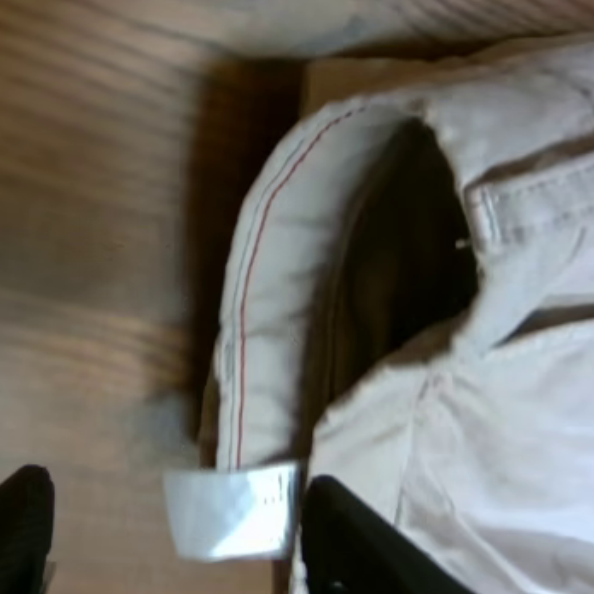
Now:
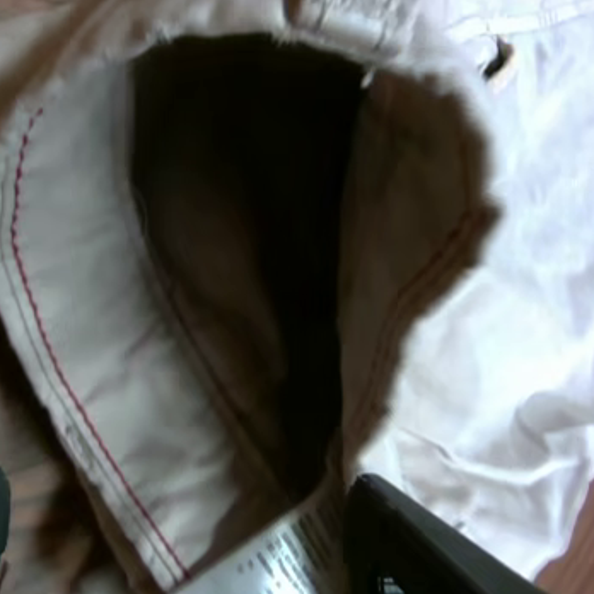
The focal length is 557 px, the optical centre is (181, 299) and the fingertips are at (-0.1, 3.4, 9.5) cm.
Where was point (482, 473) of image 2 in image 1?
[486, 550]
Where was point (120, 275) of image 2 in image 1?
[316, 262]
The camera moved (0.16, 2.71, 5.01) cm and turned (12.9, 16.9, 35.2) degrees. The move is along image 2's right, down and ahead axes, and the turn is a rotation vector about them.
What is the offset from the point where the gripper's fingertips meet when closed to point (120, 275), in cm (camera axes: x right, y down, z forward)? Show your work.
Same point in image 1: (316, 262)
Lens distortion: small
Without the rotation = (316, 262) rotated by (-12.9, -16.9, -35.2) degrees = (151, 360)
Shift in y = 360 − 275 = 85 px
Pixels from centre = 360 − 299 = 61 px
Depth = (focal length × move down − pixels from centre × move ahead) / shift = (557 × 2.71 − 61 × 5.01) / 85 = (1509.47 − 305.61) / 85 = 1203.86 / 85 = 14.2 cm
Right of the camera = (x − centre x) × depth / focal length = (120 − 181) × 14.2 / 557 = -1.6 cm
Down from the camera = (y − centre y) × depth / focal length = (275 − 299) × 14.2 / 557 = -0.6 cm
From the fingertips = (right, down, depth) − fingertips = (-1.6, -0.6, 14.2) − (-0.1, 3.4, 9.5) = (-1.5, -4.0, 4.7) cm
Between the fingers? no
